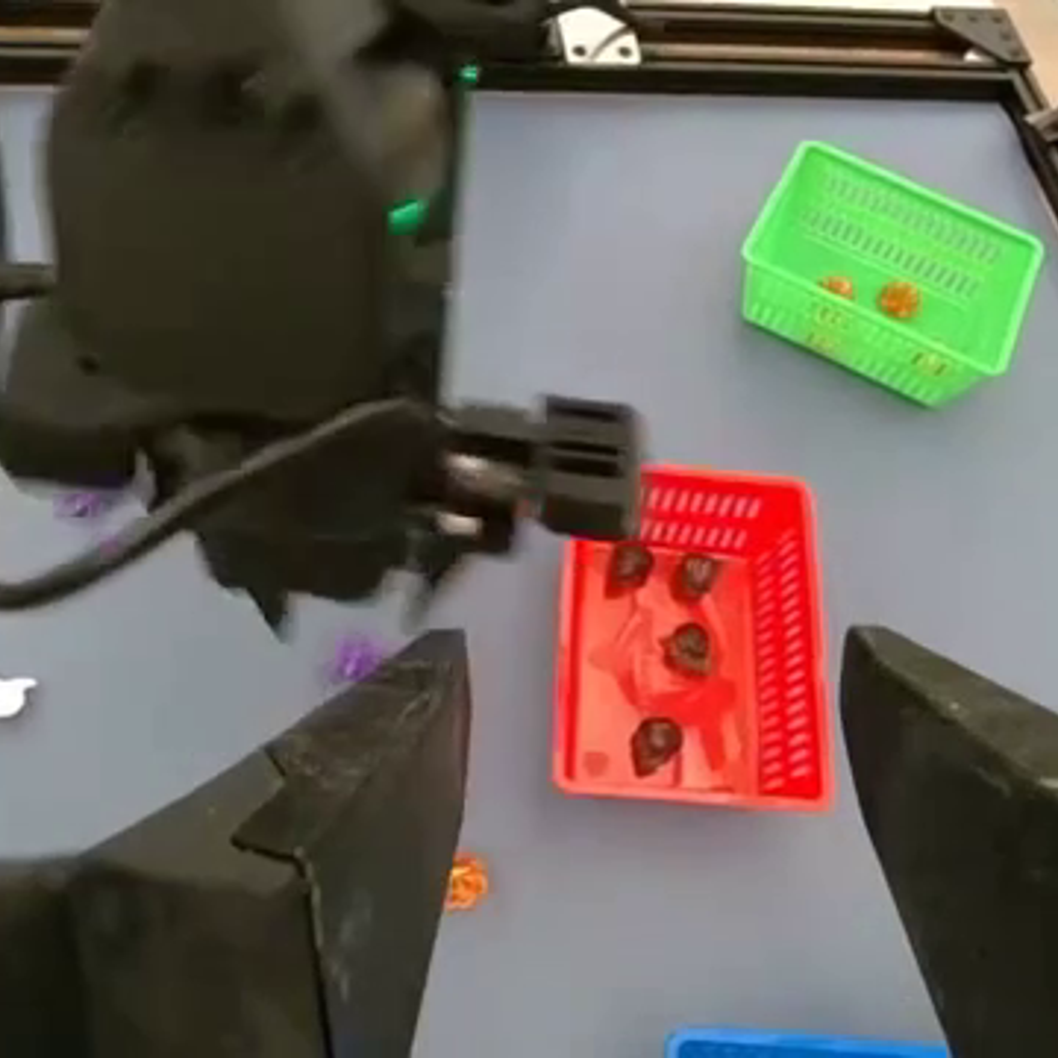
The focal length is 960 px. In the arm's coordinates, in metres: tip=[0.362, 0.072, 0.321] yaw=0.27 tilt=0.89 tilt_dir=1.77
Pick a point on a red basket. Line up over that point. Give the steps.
Red basket: at (750, 762)
Going straight down, the gripper lands at: (519, 973)
Error right in the picture ≈ 0.104 m
Error up in the picture ≈ 0.090 m
Picture right, in the arm's axes = (cos(yaw), sin(yaw)) = (cos(0.27), sin(0.27)) = (0.964, 0.267)
Picture up, in the arm's axes = (-sin(yaw), cos(yaw)) = (-0.267, 0.964)
Move = error right × picture right + error up × picture up = 0.104 × (0.964, 0.267) + 0.090 × (-0.267, 0.964) = (0.076, 0.115) m
Goal = tip + move = (0.362, 0.072) + (0.076, 0.115) = (0.438, 0.187) m
Distance to move = √(0.076² + 0.115²) = 0.138 m
Lined up before the move (within 0.02 m)? 0.138 ≥ 0.02, so no
